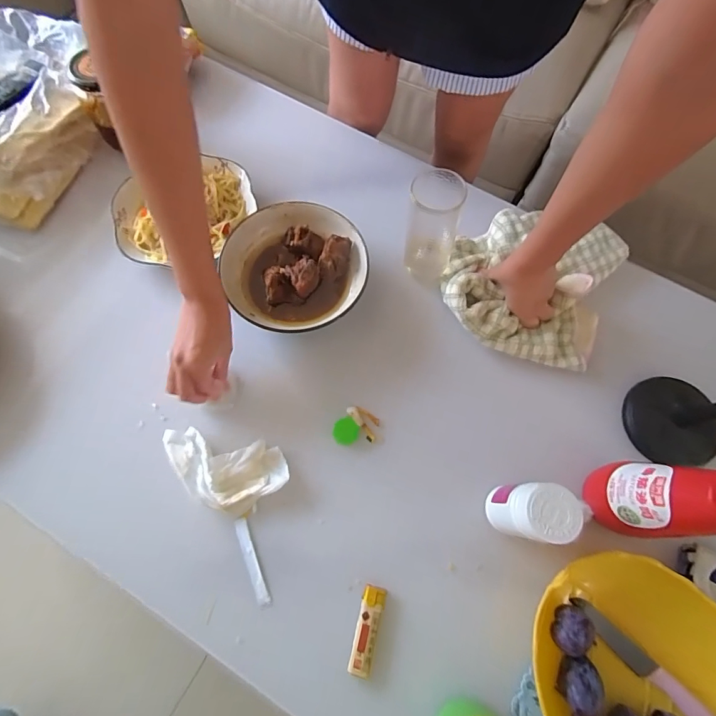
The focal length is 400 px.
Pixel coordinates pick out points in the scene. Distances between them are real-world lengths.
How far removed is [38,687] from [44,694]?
0.062 ft

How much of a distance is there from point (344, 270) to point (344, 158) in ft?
1.141

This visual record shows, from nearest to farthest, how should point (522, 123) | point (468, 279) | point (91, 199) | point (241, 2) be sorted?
point (468, 279) < point (91, 199) < point (522, 123) < point (241, 2)

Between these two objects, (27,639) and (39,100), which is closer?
(39,100)

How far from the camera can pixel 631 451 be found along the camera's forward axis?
485mm

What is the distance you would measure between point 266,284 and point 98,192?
0.422 metres

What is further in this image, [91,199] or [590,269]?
[91,199]

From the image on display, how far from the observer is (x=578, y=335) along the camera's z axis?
52.7 cm

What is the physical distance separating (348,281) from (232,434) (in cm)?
24.1

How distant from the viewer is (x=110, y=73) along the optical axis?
271mm

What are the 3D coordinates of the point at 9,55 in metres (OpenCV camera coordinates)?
(-0.496, -0.429, 0.567)

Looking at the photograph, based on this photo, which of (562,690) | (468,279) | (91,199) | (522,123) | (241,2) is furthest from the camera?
(241,2)

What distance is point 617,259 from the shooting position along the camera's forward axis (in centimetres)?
55.1

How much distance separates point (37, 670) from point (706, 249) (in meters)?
1.534

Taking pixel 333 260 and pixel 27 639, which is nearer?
pixel 333 260

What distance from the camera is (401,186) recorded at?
75.5 cm

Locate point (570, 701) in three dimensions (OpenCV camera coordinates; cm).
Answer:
(19.6, 31.8, 37.1)

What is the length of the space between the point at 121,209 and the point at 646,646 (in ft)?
2.677

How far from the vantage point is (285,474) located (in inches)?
17.94

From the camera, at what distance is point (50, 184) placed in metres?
0.557

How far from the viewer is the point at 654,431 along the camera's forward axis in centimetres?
48.6

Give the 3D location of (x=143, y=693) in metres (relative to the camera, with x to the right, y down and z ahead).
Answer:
(-0.416, 0.649, 0.775)

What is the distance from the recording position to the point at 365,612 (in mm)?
418
